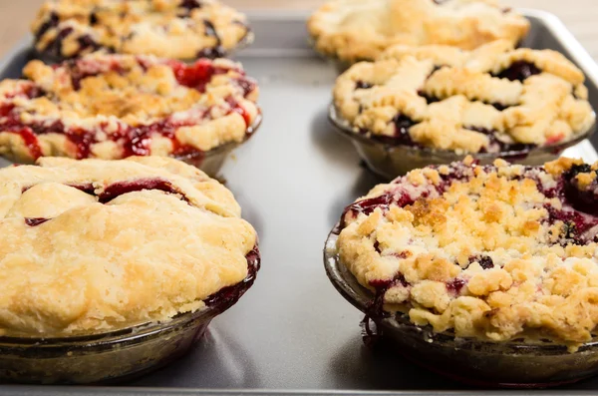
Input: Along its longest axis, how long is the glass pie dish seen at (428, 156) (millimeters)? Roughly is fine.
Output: 150 millimeters
